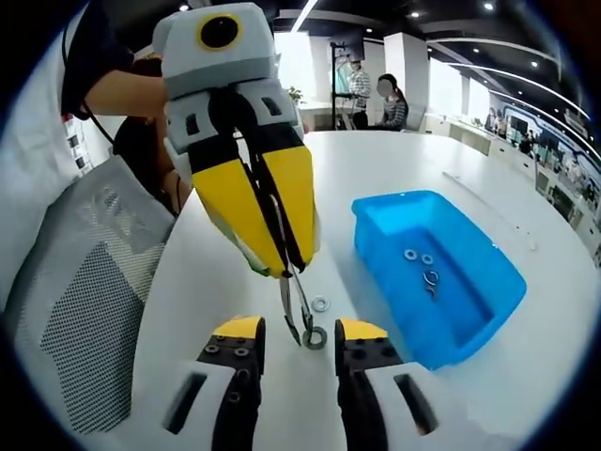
Query: If I'm looking through this camera, how far away is the surface at (273, 242)?
Result: 6.6 centimeters
Query: If I'm looking through this camera, how far away is the surface at (244, 365)?
Result: 6.4 centimeters
Query: If I'm looking through this camera, how far away is the surface at (238, 199)?
Result: 6.9 centimeters
